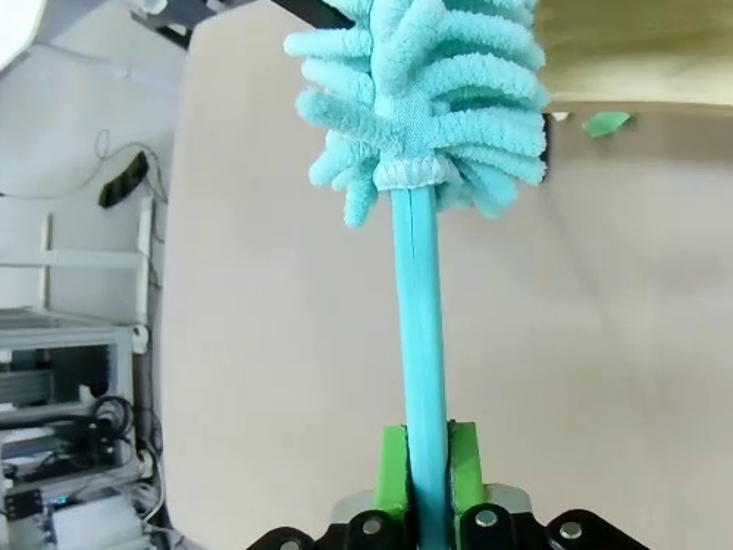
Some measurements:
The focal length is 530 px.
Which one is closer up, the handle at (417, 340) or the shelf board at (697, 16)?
the handle

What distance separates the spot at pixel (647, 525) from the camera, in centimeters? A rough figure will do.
31 cm

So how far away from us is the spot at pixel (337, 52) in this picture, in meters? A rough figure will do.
0.12 m

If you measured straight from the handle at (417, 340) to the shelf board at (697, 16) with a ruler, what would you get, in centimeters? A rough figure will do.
17 cm

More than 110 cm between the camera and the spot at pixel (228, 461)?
no

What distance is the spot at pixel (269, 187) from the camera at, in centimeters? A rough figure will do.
49 cm

